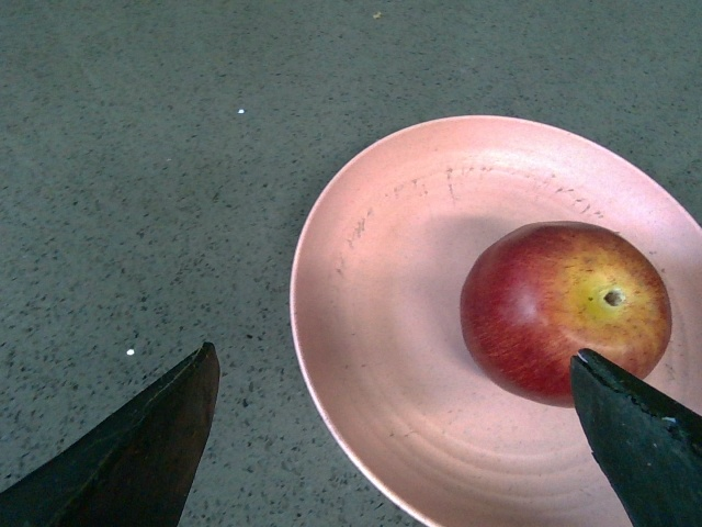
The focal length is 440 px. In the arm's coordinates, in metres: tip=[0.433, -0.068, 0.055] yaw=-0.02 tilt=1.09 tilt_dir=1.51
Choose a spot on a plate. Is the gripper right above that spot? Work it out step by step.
Plate: at (464, 452)
Spot straight below the gripper: (346, 439)
Error right in the picture ≈ 0.057 m
Error up in the picture ≈ 0.001 m
Picture right, in the arm's axes = (cos(yaw), sin(yaw)) = (cos(-0.02), sin(-0.02)) = (1.000, -0.020)
Picture up, in the arm's axes = (-sin(yaw), cos(yaw)) = (0.020, 1.000)
Move = error right · picture right + error up · picture up = 0.057 · (1.000, -0.020) + 0.001 · (0.020, 1.000) = (0.057, 0.000) m
Target = tip + move = (0.433, -0.068) + (0.057, 0.000) = (0.490, -0.068) m
Length of the move = √(0.057² + 0.000²) = 0.057 m
Lined up (within 0.02 m)? 0.057 ≥ 0.02, so no
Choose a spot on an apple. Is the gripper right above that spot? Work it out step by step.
Apple: at (559, 288)
Spot straight below the gripper: (346, 439)
Error right in the picture ≈ 0.074 m
Error up in the picture ≈ 0.045 m
Picture right, in the arm's axes = (cos(yaw), sin(yaw)) = (cos(-0.02), sin(-0.02)) = (1.000, -0.020)
Picture up, in the arm's axes = (-sin(yaw), cos(yaw)) = (0.020, 1.000)
Move = error right · picture right + error up · picture up = 0.074 · (1.000, -0.020) + 0.045 · (0.020, 1.000) = (0.075, 0.044) m
Target = tip + move = (0.433, -0.068) + (0.075, 0.044) = (0.508, -0.024) m
Length of the move = √(0.075² + 0.044²) = 0.087 m
Lined up (within 0.02 m)? 0.087 ≥ 0.02, so no
